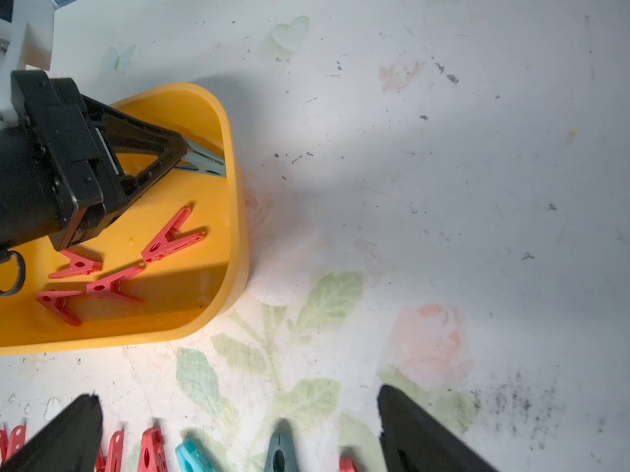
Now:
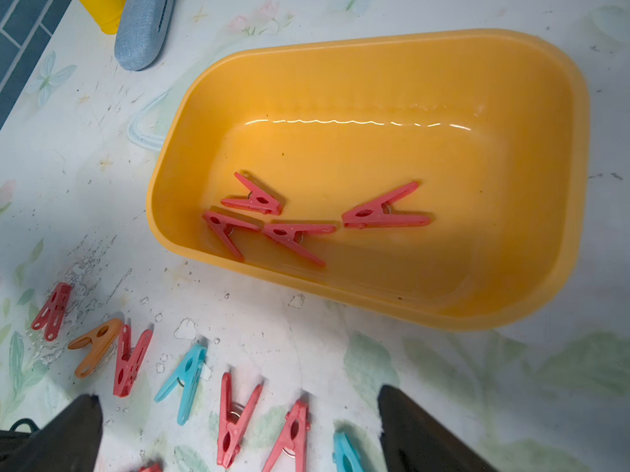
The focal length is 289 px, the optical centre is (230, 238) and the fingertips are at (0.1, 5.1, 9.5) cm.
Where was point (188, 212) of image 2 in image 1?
[22, 301]
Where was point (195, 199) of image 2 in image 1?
[26, 285]
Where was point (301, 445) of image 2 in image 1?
[155, 468]
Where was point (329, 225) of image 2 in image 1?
[135, 266]
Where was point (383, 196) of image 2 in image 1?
[166, 226]
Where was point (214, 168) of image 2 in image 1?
[39, 247]
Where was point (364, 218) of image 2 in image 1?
[157, 251]
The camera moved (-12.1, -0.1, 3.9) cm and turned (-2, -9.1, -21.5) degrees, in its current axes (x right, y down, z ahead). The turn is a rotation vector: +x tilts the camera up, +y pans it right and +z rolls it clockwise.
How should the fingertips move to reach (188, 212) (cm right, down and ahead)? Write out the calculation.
Same point in image 1: (22, 301)
Lens distortion: small
With the camera's turn undone = (22, 301) rotated by (2, 9.1, 21.5) degrees = (79, 221)
Shift in x = 79 - 188 = -109 px
Pixels from centre = 79 - 230 = -151 px
Depth = (focal length × move right - pixels from centre × move ahead) / shift = (289 × (-12.1) - (-151) × 3.9) / (-109) = (-3496.9 - (-588.9)) / (-109) = -2908 / (-109) = 26.7 cm
Right of the camera ≈ -3.9 cm
Down from the camera ≈ -2.2 cm
From the fingertips = (right, down, depth) - fingertips = (-3.9, -2.2, 26.7) - (0.1, 5.1, 9.5) = (-4.0, -7.3, 17.2) cm
Between the fingers? no
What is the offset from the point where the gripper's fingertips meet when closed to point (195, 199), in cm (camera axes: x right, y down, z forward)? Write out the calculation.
Same point in image 1: (26, 285)
Lens distortion: small
With the camera's turn undone = (26, 285) rotated by (2, 9.1, 21.5) degrees = (87, 208)
Shift in x = 87 - 195 = -108 px
Pixels from centre = 87 - 230 = -143 px
Depth = (focal length × move right - pixels from centre × move ahead) / shift = (289 × (-12.1) - (-143) × 3.9) / (-108) = (-3496.9 - (-557.7)) / (-108) = -2939.2 / (-108) = 27.2 cm
Right of the camera ≈ -3.3 cm
Down from the camera ≈ -3.5 cm
From the fingertips = (right, down, depth) - fingertips = (-3.3, -3.5, 27.2) - (0.1, 5.1, 9.5) = (-3.4, -8.6, 17.7) cm
Between the fingers? no
